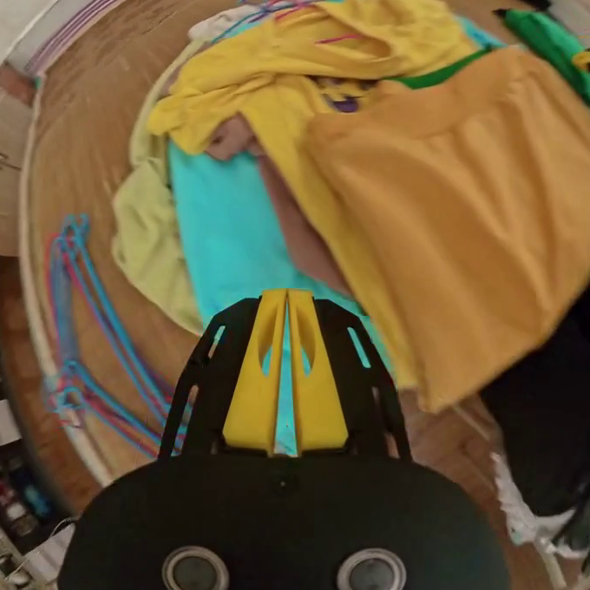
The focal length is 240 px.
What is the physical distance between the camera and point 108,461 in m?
0.295

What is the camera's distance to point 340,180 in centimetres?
18.2

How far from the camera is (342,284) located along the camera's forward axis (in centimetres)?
20.6

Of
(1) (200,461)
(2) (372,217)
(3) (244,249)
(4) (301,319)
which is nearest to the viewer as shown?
(1) (200,461)

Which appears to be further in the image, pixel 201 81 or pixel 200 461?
pixel 201 81

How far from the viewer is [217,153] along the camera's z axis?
0.244 metres

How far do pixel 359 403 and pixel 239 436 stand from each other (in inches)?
1.47

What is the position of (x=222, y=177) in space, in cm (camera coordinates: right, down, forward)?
(-8.2, -13.4, 25.1)

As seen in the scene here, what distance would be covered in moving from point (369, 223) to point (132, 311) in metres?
0.315

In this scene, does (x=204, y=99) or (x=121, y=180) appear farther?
(x=121, y=180)

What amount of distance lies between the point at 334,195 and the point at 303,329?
14.6cm

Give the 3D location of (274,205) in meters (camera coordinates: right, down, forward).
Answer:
(-0.020, -0.087, 0.227)

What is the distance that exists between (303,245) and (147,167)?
22.2 cm

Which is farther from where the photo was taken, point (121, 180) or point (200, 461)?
point (121, 180)

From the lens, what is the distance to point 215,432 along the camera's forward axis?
2.42 inches

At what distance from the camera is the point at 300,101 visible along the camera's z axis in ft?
0.726

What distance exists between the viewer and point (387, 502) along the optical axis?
0.134 feet

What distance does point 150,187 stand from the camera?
25.2 centimetres

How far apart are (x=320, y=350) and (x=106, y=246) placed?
0.387m

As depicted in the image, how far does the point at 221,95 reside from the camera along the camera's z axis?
0.735 feet

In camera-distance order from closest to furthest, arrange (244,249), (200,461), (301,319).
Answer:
(200,461), (301,319), (244,249)

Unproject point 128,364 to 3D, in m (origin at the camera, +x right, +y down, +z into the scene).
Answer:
(-0.233, 0.098, 0.287)

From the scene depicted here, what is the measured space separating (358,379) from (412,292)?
12.6 cm
